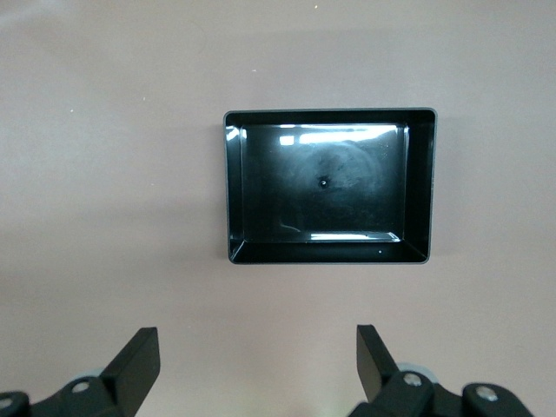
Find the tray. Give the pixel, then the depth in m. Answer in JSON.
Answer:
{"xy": [235, 192], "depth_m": 0.605}

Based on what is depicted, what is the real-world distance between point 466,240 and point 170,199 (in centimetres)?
55.9

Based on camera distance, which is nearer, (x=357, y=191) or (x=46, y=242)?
(x=357, y=191)

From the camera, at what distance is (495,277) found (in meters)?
0.629

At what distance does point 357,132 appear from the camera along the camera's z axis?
0.601 m

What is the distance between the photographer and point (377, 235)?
24.72 inches

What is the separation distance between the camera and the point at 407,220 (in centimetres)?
61.4

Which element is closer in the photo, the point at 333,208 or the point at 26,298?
the point at 333,208

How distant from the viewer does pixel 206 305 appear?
26.12 inches

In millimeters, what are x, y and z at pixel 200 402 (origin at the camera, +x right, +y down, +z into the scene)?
(-167, 403, 697)

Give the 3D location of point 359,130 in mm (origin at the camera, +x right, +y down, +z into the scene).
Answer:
(141, -141, 600)

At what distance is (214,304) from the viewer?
66.3 cm

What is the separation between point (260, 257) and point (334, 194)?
179 mm

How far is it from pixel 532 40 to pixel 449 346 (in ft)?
1.866

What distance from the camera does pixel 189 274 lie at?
65.6 centimetres

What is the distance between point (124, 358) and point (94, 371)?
0.722 m

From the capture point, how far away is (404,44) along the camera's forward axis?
57.5 centimetres

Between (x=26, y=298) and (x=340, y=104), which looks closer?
(x=340, y=104)
